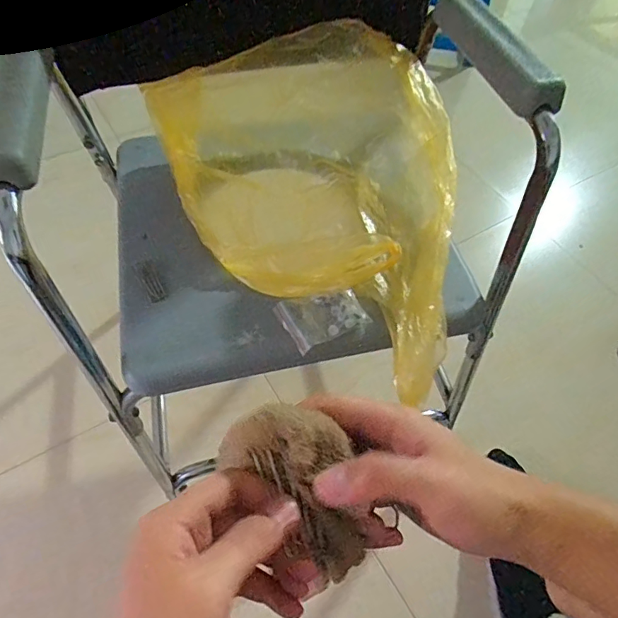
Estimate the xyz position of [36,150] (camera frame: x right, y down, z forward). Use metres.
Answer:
(-0.228, -0.132, 0.392)

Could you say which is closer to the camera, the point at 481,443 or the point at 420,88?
the point at 420,88

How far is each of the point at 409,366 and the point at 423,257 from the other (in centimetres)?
13.7

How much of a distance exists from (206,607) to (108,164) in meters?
0.637

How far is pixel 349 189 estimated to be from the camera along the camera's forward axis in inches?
25.14

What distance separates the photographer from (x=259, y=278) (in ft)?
1.849

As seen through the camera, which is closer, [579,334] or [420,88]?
[420,88]

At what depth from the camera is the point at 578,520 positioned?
0.243 meters

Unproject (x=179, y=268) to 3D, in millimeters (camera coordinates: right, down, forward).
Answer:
(-159, -50, 580)

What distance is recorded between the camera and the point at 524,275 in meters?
1.027

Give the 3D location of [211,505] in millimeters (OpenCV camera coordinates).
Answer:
(-50, 101, 242)

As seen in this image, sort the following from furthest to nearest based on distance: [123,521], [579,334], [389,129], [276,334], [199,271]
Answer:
[579,334]
[123,521]
[389,129]
[199,271]
[276,334]

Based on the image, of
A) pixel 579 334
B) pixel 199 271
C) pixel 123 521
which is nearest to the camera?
pixel 199 271

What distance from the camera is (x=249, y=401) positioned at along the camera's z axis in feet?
2.998

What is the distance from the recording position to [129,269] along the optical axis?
0.568 metres

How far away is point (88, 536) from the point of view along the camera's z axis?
778 millimetres

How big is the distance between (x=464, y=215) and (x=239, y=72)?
0.944 metres

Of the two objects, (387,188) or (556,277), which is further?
(556,277)

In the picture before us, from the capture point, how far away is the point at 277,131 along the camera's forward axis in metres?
0.672

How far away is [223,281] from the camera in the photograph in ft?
1.870

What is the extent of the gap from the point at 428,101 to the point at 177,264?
37.7 cm

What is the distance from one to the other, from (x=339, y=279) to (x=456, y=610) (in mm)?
565

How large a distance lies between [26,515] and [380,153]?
0.792m
